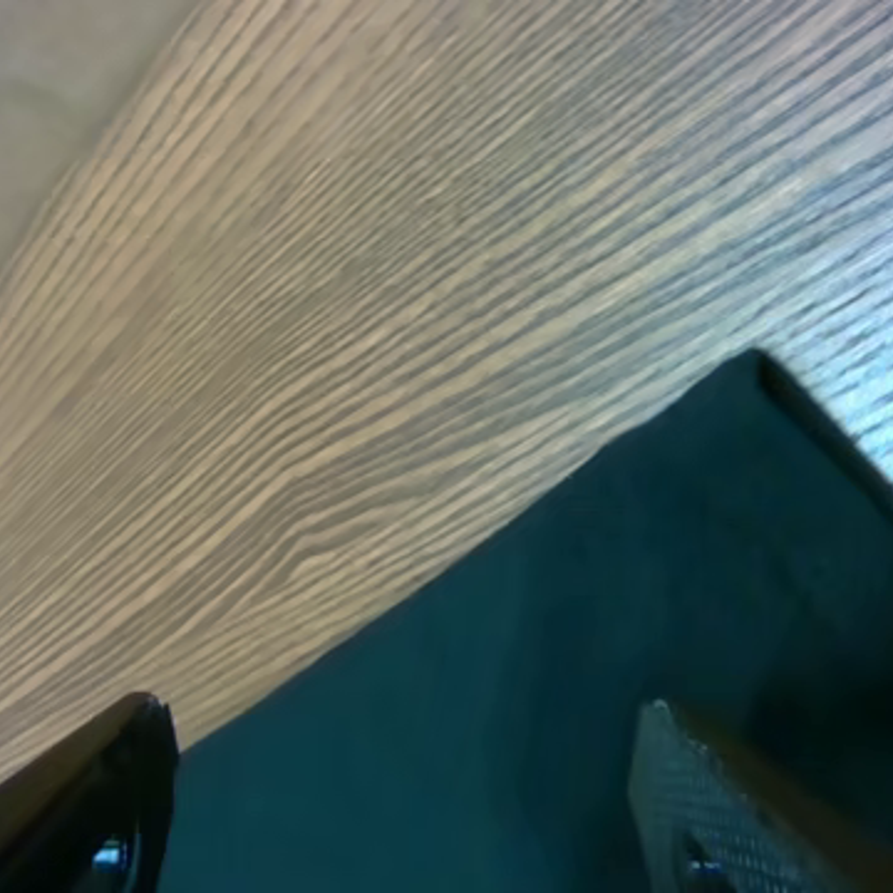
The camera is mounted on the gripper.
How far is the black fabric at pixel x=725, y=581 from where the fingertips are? 7.8 cm
